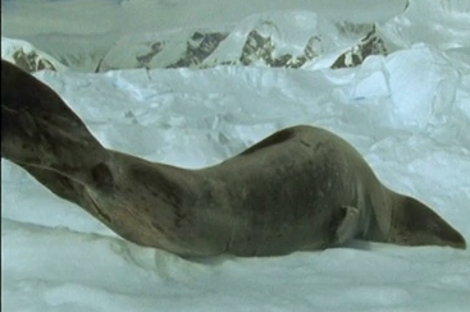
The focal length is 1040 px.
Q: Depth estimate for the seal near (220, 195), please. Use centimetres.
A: About 441.3 centimetres from the camera.
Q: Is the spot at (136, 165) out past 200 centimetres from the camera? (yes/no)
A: Yes
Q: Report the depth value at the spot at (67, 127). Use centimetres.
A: Approximately 400.3 centimetres.
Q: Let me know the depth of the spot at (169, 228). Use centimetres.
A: Estimated at 421.8 centimetres.
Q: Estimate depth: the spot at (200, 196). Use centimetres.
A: 433.2 centimetres from the camera.
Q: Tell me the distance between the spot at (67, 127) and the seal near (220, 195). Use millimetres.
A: Close to 743 millimetres.
